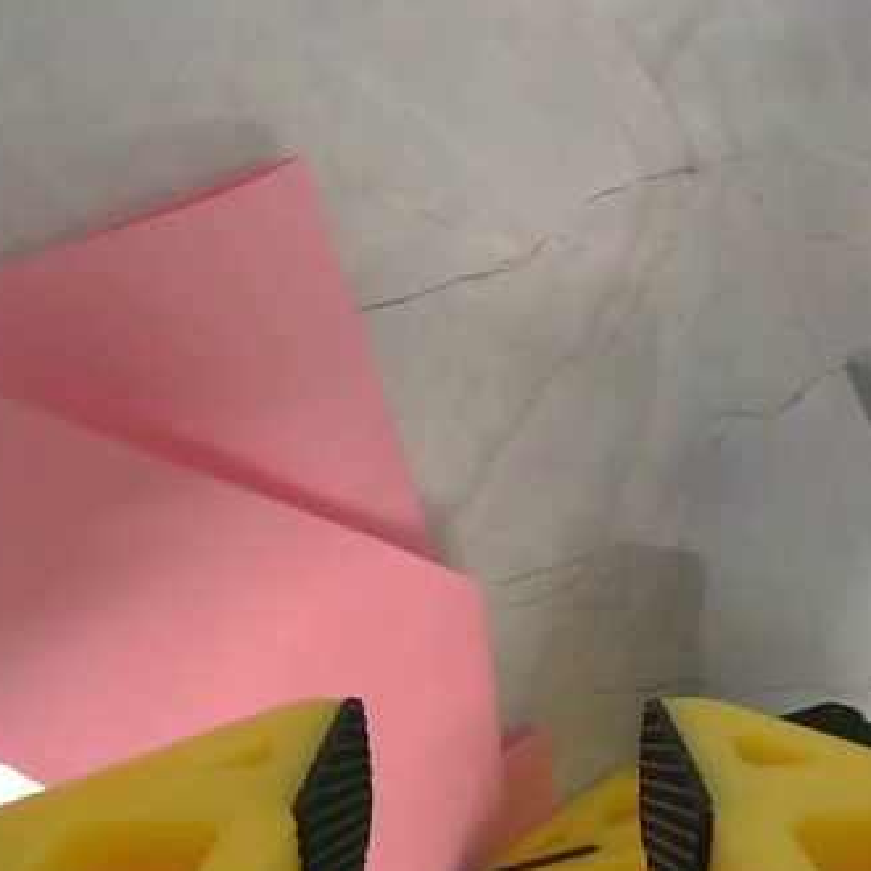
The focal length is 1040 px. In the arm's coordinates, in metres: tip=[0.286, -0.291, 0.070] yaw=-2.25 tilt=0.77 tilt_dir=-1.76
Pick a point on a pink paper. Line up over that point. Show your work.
Pink paper: at (72, 595)
Where the gripper would land: (236, 599)
Gap right in the picture ≈ -0.021 m
Gap up in the picture ≈ 0.005 m
Picture right, in the arm's axes = (cos(yaw), sin(yaw)) = (cos(-2.25), sin(-2.25)) = (-0.628, -0.778)
Picture up, in the arm's axes = (-sin(yaw), cos(yaw)) = (0.778, -0.628)
Move = gap right * picture right + gap up * picture up = -0.021 * (-0.628, -0.778) + 0.005 * (0.778, -0.628) = (0.017, 0.013) m
Goal = tip + move = (0.286, -0.291) + (0.017, 0.013) = (0.303, -0.278) m
Length of the move = sqrt(0.017^2 + 0.013^2) = 0.021 m
Lined up before the move (within 0.02 m)? 0.021 >= 0.02, so no
